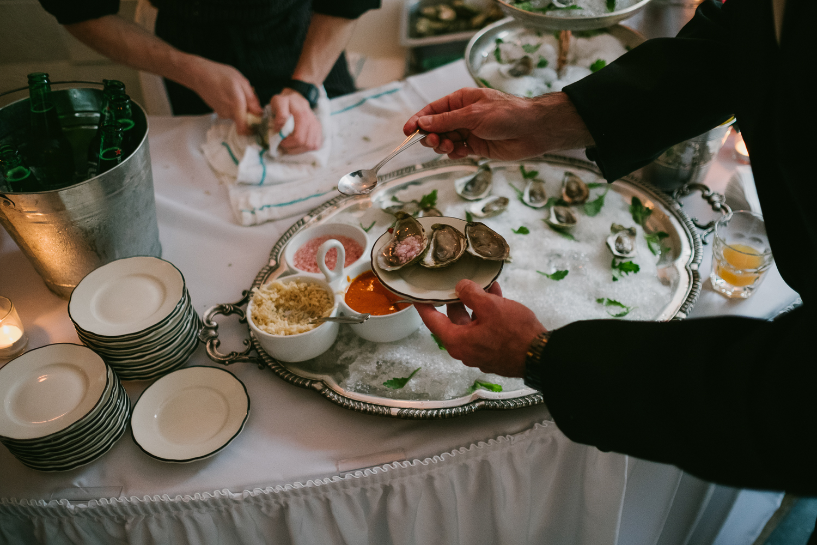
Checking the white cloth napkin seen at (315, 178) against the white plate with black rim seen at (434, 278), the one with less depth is the white plate with black rim.
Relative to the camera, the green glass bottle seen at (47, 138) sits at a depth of 76 cm.
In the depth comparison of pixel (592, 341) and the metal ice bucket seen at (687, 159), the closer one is pixel (592, 341).
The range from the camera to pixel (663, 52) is 71 cm.
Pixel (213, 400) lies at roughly 69 cm from the camera.
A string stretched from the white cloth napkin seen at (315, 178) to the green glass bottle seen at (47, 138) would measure 37 cm.
